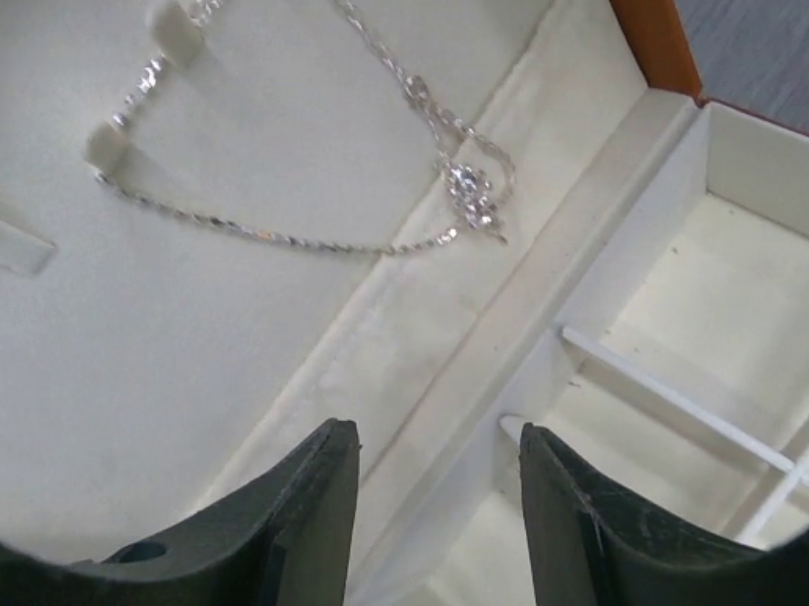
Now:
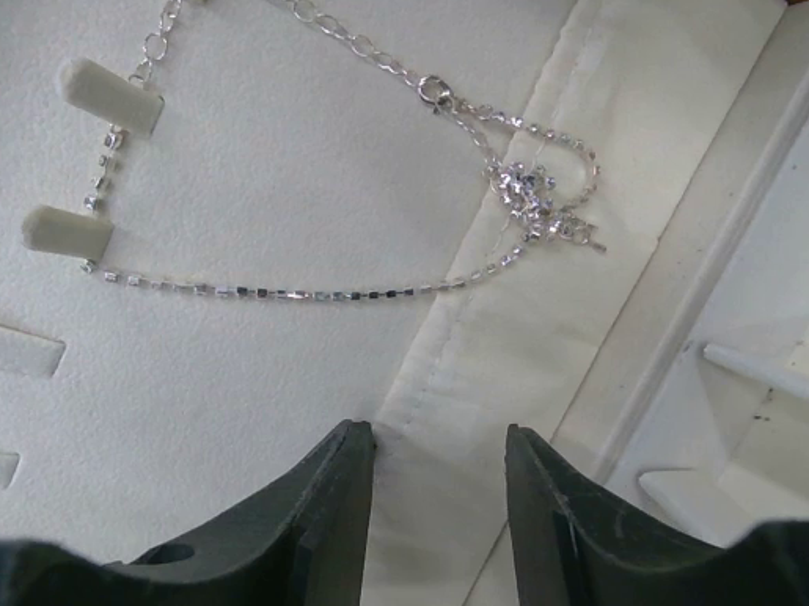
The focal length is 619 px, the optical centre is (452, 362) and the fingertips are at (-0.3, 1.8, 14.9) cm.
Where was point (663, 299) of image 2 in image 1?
[535, 286]
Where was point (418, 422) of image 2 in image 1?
[344, 360]
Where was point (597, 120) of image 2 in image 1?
[520, 141]
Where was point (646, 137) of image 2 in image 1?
[544, 161]
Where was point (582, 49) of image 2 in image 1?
[523, 85]
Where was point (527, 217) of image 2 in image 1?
[465, 208]
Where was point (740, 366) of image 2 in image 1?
[586, 345]
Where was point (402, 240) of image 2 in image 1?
[363, 206]
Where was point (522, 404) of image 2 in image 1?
[423, 354]
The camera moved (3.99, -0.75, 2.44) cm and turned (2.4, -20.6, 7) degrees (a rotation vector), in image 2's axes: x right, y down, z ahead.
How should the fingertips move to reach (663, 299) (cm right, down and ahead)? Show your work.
In image 1: (535, 286)
Lens distortion: small
Corrected for the turn = (535, 286) rotated by (-2.4, 20.6, -7) degrees = (773, 279)
Disparity in x = 773 - 663 = 110 px
Pixels from centre = 773 - 452 = 321 px
Depth = (focal length × move right - pixels from centre × move ahead) / disparity = (619 × 3.99 - 321 × 2.44) / 110 = (2469.81 - 783.24) / 110 = 1686.57 / 110 = 15.3 cm
Right of the camera = (x - centre x) × depth / focal length = (663 - 452) × 15.3 / 619 = 5.2 cm
Down from the camera = (y - centre y) × depth / focal length = (299 - 362) × 15.3 / 619 = -1.6 cm
From the fingertips = (right, down, depth) - fingertips = (5.2, -1.6, 15.3) - (-0.3, 1.8, 14.9) = (5.5, -3.4, 0.4) cm
Would closing now pinch that exact spot? no
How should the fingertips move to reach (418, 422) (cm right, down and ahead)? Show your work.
In image 1: (344, 360)
Lens distortion: small
Corrected for the turn = (344, 360) rotated by (-2.4, 20.6, -7) degrees = (571, 386)
Disparity in x = 571 - 418 = 153 px
Pixels from centre = 571 - 452 = 119 px
Depth = (focal length × move right - pixels from centre × move ahead) / disparity = (619 × 3.99 - 119 × 2.44) / 153 = (2469.81 - 290.36) / 153 = 2179.45 / 153 = 14.2 cm
Right of the camera = (x - centre x) × depth / focal length = (418 - 452) × 14.2 / 619 = -0.8 cm
Down from the camera = (y - centre y) × depth / focal length = (422 - 362) × 14.2 / 619 = 1.4 cm
From the fingertips = (right, down, depth) - fingertips = (-0.8, 1.4, 14.2) - (-0.3, 1.8, 14.9) = (-0.5, -0.4, -0.7) cm
Would closing now pinch that exact spot? yes
